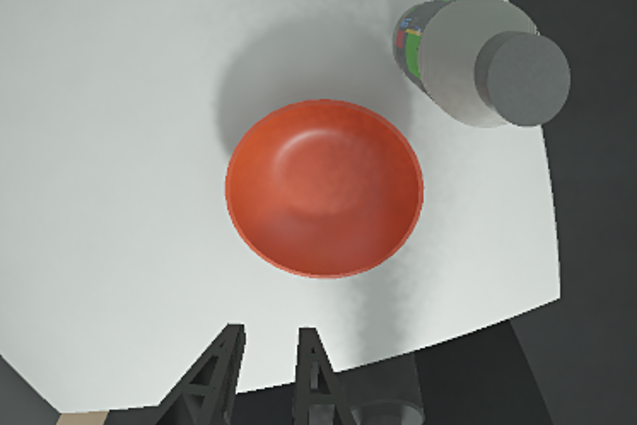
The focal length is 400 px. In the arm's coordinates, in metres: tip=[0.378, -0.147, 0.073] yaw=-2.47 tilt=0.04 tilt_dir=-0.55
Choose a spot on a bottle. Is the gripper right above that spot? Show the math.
Bottle: at (468, 62)
Where the gripper would land: (303, 162)
Error right in the picture ~ 0.062 m
Error up in the picture ~ 0.078 m
Picture right, in the arm's axes = (cos(yaw), sin(yaw)) = (cos(-2.47), sin(-2.47)) = (-0.783, -0.622)
Picture up, in the arm's axes = (-sin(yaw), cos(yaw)) = (0.622, -0.783)
Move = error right * picture right + error up * picture up = 0.062 * (-0.783, -0.622) + 0.078 * (0.622, -0.783) = (0.000, -0.100) m
New position = tip + move = (0.378, -0.147) + (0.000, -0.100) = (0.378, -0.247) m
Distance to move = sqrt(0.000**2 + (-0.100)**2) = 0.100 m
Lined up (within 0.02 m)? 0.100 >= 0.02, so no
